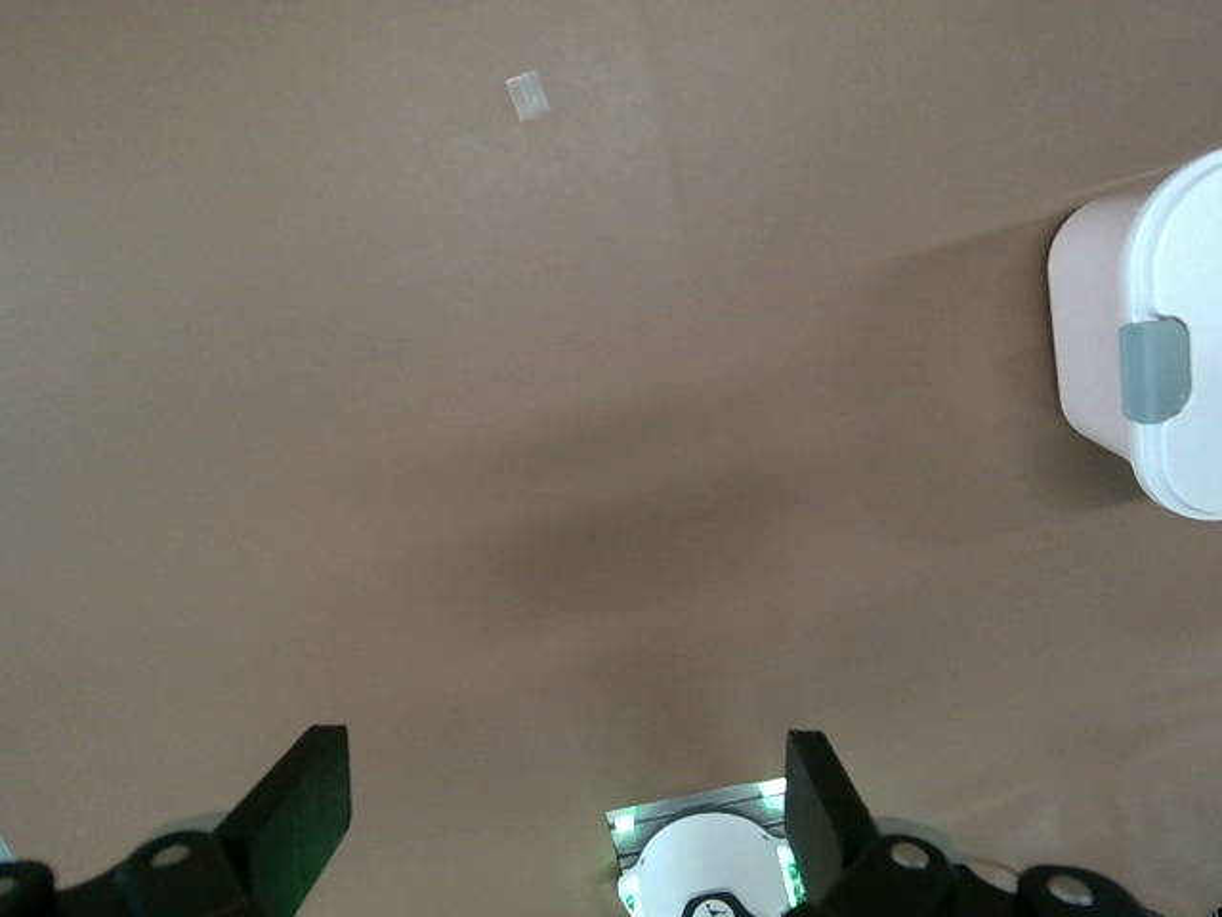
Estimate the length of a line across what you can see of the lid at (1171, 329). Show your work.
Physical span ≈ 20.8 cm
Edge pixels: (1171, 176), (1171, 507)
Span in pixels = 507 − 176 = 331 px
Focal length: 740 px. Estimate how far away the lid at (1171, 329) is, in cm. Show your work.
Distance from the camera = focal length × physical span ÷ span in pixels = 740 × 20.8 ÷ 331 = 46.5 cm
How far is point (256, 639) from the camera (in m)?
0.661
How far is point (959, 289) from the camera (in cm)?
58.4
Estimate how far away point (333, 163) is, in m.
0.546
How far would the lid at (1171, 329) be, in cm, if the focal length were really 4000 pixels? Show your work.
Distance from the camera = focal length × physical span ÷ span in pixels = 4000 × 20.8 ÷ 331 = 251.4 cm
